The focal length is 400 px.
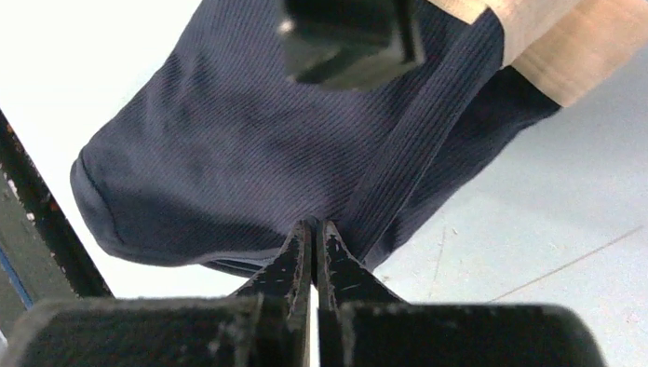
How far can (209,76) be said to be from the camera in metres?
0.196

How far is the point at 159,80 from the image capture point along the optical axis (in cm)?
20.9

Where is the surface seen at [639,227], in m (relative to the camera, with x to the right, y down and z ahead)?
(0.115, 0.016, 0.147)

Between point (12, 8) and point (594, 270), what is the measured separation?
14.02 inches

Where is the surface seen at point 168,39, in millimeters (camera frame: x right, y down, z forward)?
(-83, -77, 211)

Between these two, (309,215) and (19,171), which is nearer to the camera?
(309,215)

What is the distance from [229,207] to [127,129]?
0.256 feet

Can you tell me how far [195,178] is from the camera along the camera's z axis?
208mm

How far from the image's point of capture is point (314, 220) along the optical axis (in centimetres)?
18.4

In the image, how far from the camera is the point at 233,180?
0.198m

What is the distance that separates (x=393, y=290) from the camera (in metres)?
0.191

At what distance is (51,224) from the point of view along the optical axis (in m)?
0.294

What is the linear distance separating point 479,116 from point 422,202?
0.128 ft

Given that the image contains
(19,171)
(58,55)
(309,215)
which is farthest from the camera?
(19,171)

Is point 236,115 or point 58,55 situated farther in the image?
point 58,55

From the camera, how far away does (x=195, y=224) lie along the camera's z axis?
0.217 m

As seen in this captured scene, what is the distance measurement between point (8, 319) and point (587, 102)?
42.9 centimetres

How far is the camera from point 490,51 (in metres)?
0.123

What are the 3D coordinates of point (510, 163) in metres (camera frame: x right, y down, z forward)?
(0.074, -0.008, 0.159)

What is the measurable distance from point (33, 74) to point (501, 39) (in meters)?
0.284

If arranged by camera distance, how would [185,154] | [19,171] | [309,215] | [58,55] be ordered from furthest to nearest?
[19,171] > [58,55] > [185,154] > [309,215]

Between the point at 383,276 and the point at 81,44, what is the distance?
0.222 m

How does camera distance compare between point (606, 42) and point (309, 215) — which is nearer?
point (606, 42)
